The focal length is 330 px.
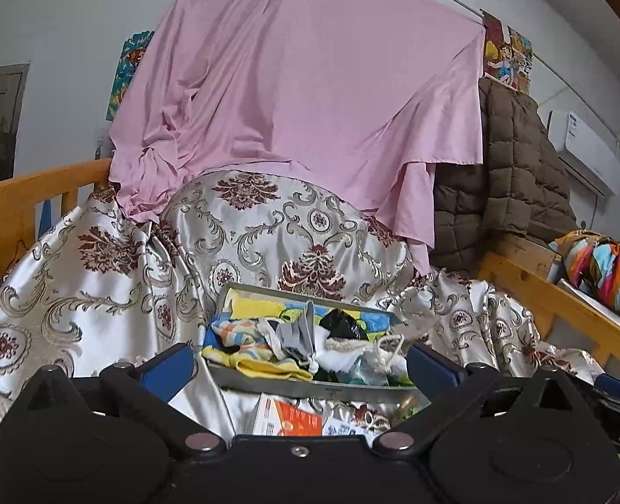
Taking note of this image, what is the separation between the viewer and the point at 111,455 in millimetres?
46

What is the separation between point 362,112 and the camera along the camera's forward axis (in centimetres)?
111.7

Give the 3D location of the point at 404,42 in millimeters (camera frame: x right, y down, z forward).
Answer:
(372, -825, 1078)

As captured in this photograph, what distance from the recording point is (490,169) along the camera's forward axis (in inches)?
33.28

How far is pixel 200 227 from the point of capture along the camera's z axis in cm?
66.7

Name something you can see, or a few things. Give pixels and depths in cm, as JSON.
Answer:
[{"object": "grey tray", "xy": [319, 388], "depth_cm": 39.9}]

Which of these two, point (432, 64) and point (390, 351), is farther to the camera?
point (432, 64)

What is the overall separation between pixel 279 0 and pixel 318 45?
23.7 centimetres

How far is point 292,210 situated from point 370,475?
75.2 centimetres

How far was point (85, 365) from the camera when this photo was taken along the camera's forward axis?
24.8cm

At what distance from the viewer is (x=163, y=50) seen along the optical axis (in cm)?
91.2

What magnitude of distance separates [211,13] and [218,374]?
118.0cm

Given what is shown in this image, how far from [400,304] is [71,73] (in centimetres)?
141.6

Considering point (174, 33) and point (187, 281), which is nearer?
point (187, 281)

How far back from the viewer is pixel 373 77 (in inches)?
43.01

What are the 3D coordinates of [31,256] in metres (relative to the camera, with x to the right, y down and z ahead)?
(-0.408, 0.001, 0.361)

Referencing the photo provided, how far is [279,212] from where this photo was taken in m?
0.762

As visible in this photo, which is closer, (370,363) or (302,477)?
(302,477)
